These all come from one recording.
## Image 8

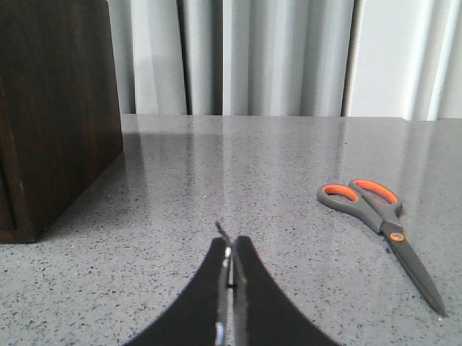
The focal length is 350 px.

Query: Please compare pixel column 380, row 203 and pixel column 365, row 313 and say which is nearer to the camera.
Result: Pixel column 365, row 313.
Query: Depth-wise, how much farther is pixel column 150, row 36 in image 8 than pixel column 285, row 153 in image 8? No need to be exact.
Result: 16 cm.
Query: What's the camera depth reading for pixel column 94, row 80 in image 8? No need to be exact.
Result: 41 cm.
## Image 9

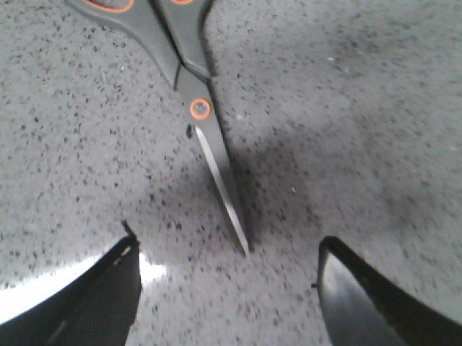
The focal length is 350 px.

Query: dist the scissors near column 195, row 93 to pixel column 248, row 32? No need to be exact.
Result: 5 cm.
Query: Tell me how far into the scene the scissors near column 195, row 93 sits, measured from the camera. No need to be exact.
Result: 19 cm.
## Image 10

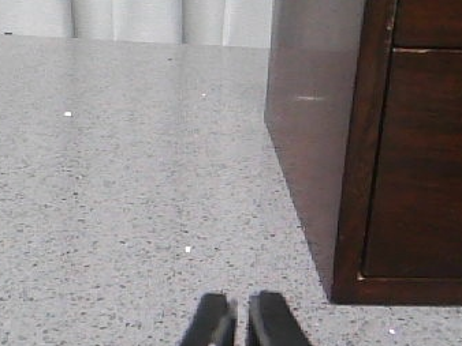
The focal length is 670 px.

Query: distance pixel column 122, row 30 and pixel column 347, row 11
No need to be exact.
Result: 50 cm.
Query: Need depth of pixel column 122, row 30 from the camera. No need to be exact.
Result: 74 cm.
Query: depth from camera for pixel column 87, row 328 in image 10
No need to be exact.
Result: 27 cm.
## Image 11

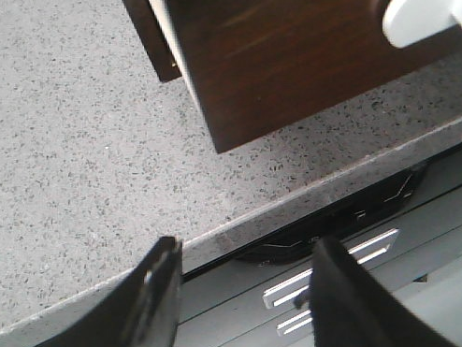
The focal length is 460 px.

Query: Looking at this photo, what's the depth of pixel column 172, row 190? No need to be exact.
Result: 28 cm.
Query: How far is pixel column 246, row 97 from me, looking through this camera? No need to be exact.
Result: 13 cm.
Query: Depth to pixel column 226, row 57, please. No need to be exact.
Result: 11 cm.
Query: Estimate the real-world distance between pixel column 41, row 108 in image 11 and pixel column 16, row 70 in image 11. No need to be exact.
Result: 4 cm.
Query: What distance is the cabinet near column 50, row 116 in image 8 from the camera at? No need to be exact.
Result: 32 cm.
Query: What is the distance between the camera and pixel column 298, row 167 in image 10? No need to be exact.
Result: 37 cm.
